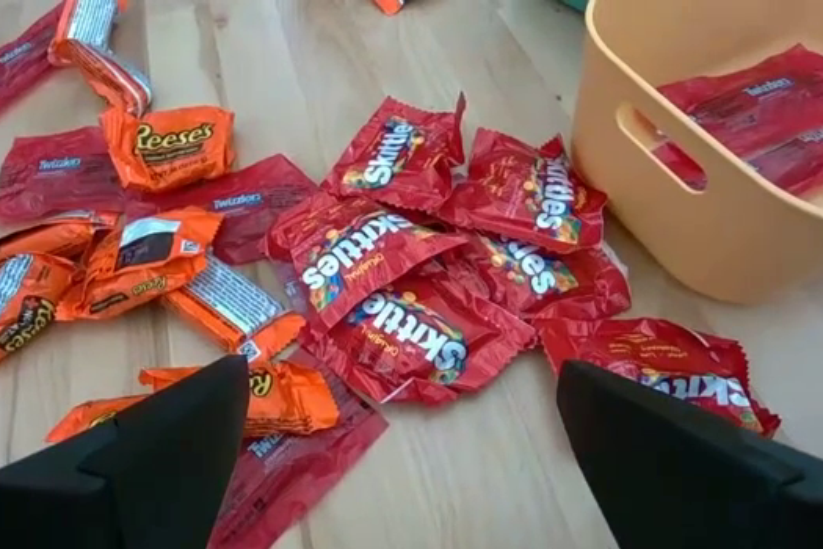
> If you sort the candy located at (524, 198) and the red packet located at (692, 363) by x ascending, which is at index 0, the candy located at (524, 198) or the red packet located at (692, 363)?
The candy
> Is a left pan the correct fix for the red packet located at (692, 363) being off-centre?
No
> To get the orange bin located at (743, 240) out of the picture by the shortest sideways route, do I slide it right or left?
Right
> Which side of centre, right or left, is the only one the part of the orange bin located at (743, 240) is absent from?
Left
